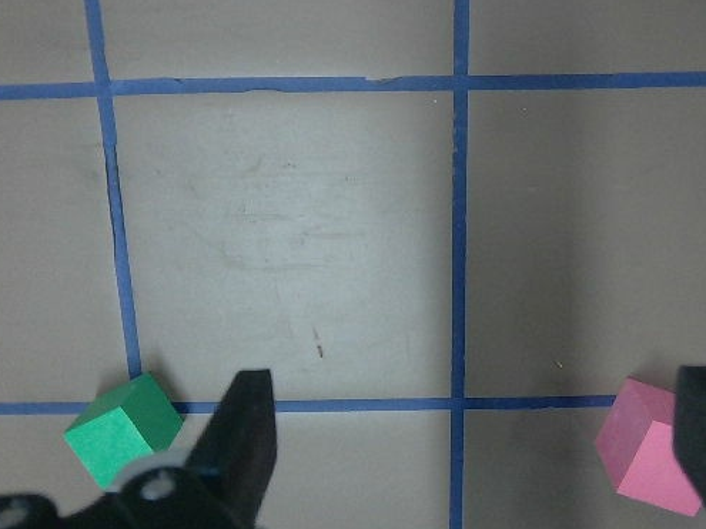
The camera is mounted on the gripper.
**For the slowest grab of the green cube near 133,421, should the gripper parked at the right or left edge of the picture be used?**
right

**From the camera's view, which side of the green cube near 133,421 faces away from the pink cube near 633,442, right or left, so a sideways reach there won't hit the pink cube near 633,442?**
left

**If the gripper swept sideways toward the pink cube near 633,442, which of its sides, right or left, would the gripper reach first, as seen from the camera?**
left

